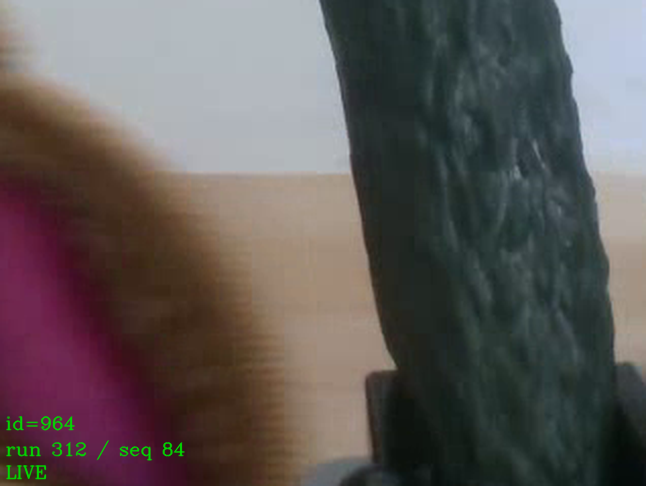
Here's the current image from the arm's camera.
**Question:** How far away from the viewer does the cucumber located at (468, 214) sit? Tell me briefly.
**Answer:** Estimated at 146 mm.

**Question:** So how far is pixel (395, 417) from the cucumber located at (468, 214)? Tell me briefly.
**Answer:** approx 28 mm

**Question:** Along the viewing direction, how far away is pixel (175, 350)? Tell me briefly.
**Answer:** About 330 mm from the camera.

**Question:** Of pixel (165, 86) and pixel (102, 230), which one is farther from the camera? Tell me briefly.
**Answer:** Looks like pixel (165, 86).

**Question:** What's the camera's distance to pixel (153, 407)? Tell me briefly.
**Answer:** Roughly 327 mm from the viewpoint.

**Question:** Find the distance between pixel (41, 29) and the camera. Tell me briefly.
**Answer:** 411 mm or so.

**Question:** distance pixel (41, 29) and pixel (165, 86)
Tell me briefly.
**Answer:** Just about 48 mm.

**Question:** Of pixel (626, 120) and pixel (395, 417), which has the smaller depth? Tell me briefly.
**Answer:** Pixel (395, 417) is closer to the camera.

